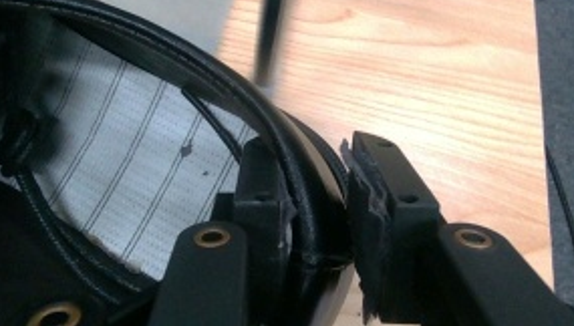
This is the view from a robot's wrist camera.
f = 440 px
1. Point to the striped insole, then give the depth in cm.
(x=119, y=151), 18.1 cm
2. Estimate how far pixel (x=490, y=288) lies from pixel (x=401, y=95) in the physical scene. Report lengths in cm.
~16.8 cm
